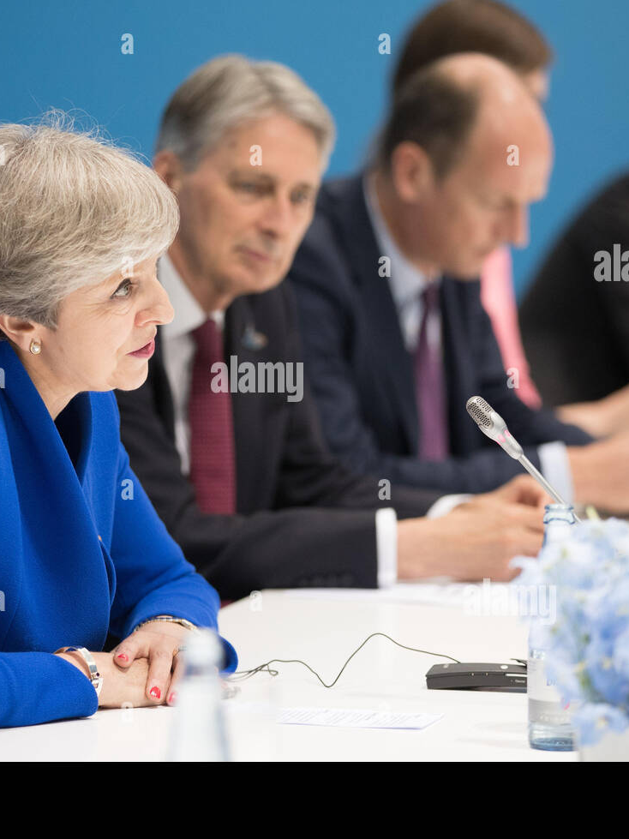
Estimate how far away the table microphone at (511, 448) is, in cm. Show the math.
Opposite edges: (467, 400), (566, 503)
Actual size across the view ≈ 14.4 cm
Size in the image = sqrt((566 - 467)^2 + (503 - 400)^2) = 143 px
Focal length ≈ 2920 px
Depth = focal length * actual size / size in the image = 2920 * 14.4 / 143 = 294.0 cm
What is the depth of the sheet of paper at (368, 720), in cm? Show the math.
Opposite edges: (278, 715), (435, 722)
Actual size across the view ≈ 15.3 cm
Size in the image = sqrt((435 - 278)^2 + (722 - 715)^2) = 157 px
Depth = focal length * actual size / size in the image = 2920 * 15.3 / 157 = 284.6 cm
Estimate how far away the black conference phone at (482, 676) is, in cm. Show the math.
Opposite edges: (425, 676), (527, 676)
Actual size across the view ≈ 10.2 cm
Size in the image = 527 - 425 = 102 px
Depth = focal length * actual size / size in the image = 2920 * 10.2 / 102 = 292.0 cm
